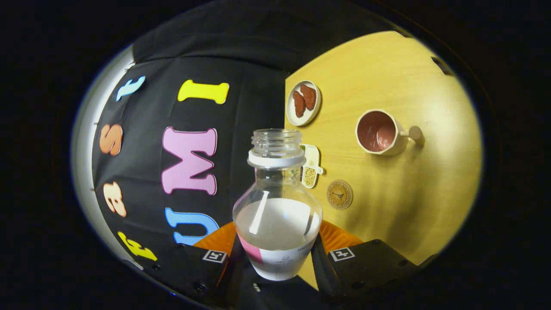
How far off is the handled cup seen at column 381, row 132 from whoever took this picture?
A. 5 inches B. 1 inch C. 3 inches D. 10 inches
D
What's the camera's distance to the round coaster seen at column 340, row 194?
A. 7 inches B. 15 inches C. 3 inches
B
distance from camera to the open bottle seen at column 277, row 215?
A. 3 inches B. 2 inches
A
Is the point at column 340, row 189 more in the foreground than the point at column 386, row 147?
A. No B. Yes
A
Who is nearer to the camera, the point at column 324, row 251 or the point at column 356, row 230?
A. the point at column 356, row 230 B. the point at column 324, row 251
B
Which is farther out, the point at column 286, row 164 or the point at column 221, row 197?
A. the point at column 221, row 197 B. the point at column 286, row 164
A
